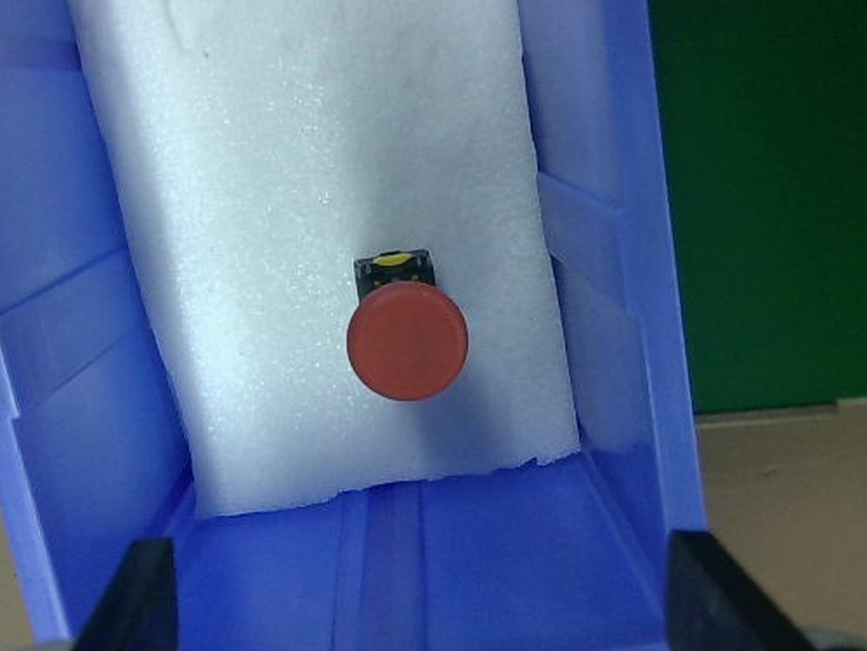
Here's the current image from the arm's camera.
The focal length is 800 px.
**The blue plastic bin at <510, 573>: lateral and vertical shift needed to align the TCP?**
right by 39 mm and down by 55 mm

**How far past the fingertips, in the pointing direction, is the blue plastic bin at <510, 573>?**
about 99 mm

